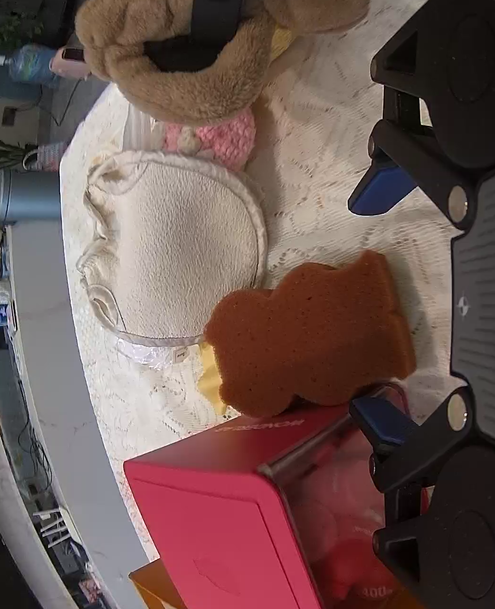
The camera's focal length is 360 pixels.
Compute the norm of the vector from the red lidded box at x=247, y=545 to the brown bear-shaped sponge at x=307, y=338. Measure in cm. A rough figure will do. 11 cm
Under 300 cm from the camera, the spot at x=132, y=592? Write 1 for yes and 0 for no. 1
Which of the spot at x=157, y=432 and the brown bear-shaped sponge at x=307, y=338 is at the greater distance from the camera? The spot at x=157, y=432
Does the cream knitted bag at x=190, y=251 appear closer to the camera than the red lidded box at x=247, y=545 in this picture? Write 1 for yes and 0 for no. 0
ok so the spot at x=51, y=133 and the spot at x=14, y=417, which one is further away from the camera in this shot The spot at x=51, y=133
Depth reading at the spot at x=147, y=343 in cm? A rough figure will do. 24 cm
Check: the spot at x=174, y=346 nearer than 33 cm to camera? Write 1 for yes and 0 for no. 1
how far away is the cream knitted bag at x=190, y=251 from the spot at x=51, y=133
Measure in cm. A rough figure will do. 232 cm
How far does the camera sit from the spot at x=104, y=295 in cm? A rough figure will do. 24 cm
